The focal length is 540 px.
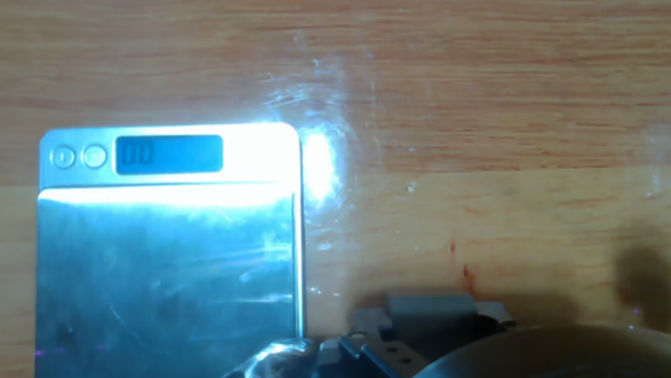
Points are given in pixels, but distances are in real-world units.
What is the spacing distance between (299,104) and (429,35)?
0.063 metres

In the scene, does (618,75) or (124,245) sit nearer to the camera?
(124,245)

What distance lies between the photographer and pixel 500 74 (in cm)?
23.7

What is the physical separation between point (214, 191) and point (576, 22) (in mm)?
171

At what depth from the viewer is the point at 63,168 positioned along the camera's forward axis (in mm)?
222

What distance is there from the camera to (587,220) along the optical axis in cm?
23.2

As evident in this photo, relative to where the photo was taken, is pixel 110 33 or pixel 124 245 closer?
pixel 124 245

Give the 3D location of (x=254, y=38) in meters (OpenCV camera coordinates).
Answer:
(-0.035, -0.065, 0.238)

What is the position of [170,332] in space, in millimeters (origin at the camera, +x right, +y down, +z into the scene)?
(-65, 56, 213)

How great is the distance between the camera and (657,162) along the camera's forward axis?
0.234 metres

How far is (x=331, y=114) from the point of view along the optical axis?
23.6cm

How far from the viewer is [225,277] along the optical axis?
0.709ft

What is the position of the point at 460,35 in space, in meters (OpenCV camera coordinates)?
(0.054, -0.066, 0.239)

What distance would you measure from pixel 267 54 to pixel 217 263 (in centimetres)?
9.2

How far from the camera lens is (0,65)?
0.237m

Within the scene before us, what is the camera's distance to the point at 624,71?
0.237m

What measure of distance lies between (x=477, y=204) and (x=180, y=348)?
135 millimetres

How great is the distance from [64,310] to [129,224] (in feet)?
0.137

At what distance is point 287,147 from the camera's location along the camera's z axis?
0.224m

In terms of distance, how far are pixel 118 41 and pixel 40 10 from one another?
0.122 feet
